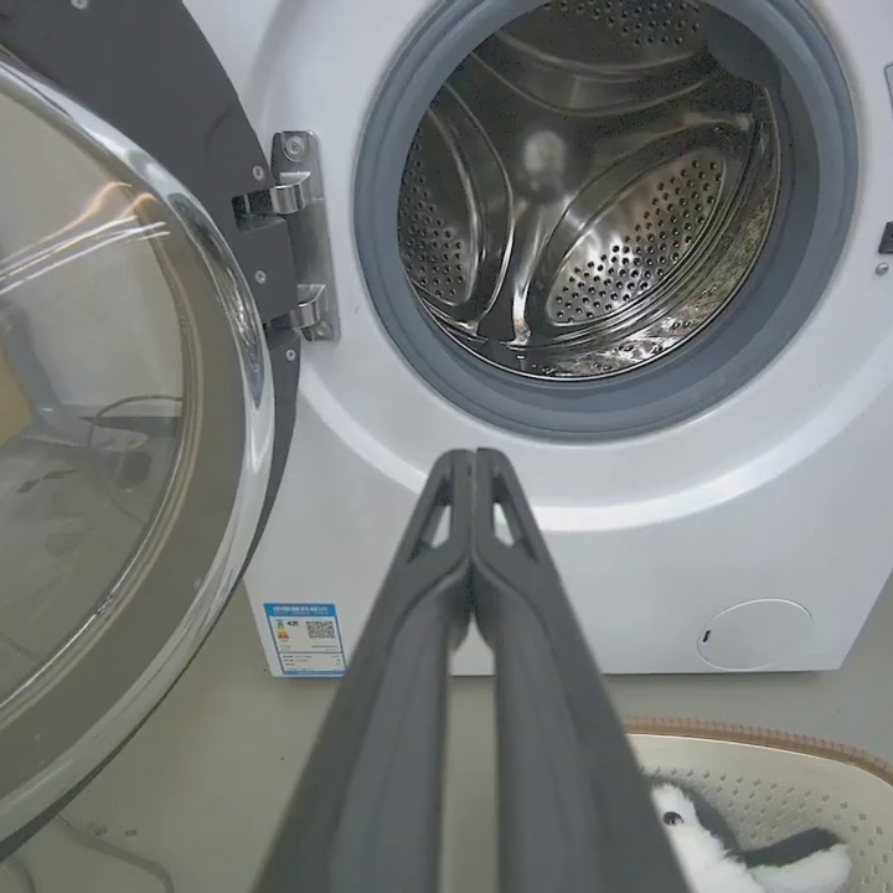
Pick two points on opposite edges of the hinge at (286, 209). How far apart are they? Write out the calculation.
Physical span ~ 12.6 cm
Opposite edges: (277, 133), (302, 334)
Span in pixels = sqrt((302 - 277)**2 + (334 - 133)**2) = 203 px
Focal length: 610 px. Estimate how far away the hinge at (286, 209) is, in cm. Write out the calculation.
Depth = focal length * physical span / span in pixels = 610 * 12.6 / 203 = 37.9 cm
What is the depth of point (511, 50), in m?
0.641
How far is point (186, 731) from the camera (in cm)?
61.4
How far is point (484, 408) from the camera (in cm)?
48.3
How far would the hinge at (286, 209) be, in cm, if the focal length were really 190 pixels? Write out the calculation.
Depth = focal length * physical span / span in pixels = 190 * 12.6 / 203 = 11.8 cm
